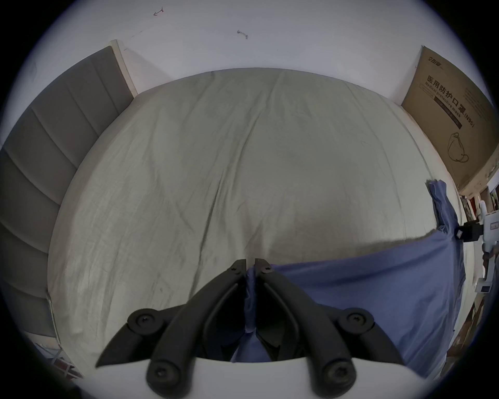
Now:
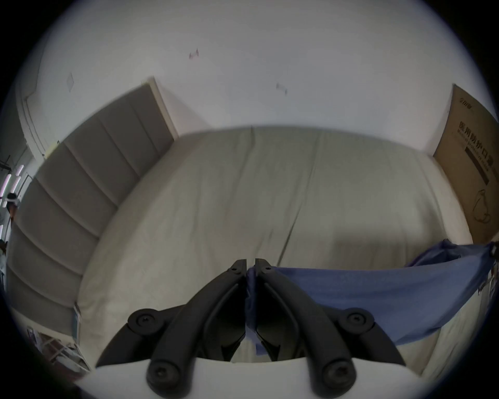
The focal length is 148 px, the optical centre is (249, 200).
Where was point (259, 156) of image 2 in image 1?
[219, 86]
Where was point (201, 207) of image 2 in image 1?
[159, 127]
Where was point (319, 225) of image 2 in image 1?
[285, 119]
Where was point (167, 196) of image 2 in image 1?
[125, 133]
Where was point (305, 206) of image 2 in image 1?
[267, 108]
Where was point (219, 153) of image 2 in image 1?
[179, 91]
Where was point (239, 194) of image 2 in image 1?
[198, 109]
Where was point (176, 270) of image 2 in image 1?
[127, 187]
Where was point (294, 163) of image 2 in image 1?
[254, 86]
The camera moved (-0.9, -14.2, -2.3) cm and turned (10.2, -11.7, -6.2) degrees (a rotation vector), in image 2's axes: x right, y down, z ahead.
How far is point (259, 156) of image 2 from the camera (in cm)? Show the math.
In image 1: (219, 86)
Lens distortion: too large to triangulate
Depth ≈ 43.1 cm
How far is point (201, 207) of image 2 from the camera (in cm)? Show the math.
In image 1: (159, 127)
Lens distortion: too large to triangulate
Depth ≈ 33.9 cm
